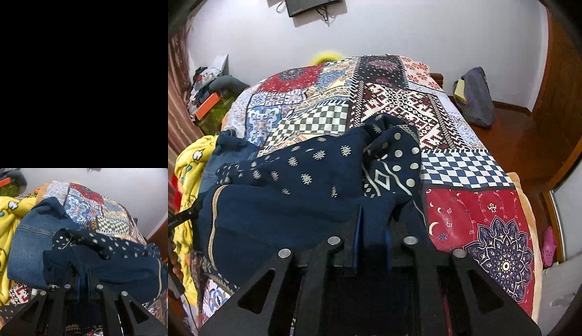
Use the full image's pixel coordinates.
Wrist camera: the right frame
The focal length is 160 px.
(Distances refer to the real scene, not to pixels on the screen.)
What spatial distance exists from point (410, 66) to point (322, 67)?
0.32m

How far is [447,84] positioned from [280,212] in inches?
55.85

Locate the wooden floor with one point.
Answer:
(511, 139)

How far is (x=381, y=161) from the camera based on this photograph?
0.519 feet

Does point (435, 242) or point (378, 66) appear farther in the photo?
point (378, 66)

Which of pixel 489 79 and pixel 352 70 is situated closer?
pixel 352 70

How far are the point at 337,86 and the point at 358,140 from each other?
0.868 feet

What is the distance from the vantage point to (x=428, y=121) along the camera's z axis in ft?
1.02

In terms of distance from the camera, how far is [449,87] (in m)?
1.10

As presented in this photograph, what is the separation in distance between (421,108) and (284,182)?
0.32 metres

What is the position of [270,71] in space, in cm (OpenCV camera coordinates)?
(-86.9, -86.7, 99.4)

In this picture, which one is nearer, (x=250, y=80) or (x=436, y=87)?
(x=436, y=87)

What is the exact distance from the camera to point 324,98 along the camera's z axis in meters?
0.33

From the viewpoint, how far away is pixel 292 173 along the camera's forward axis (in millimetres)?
147

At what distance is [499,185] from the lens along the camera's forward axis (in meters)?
0.17

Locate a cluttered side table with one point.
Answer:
(211, 103)

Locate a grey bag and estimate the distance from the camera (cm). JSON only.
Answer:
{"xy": [476, 95], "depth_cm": 88.2}

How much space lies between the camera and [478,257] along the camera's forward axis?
0.11m

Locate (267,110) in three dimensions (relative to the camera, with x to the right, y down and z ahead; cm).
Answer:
(-31.2, -18.2, 38.8)

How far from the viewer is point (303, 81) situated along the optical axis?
44.9cm
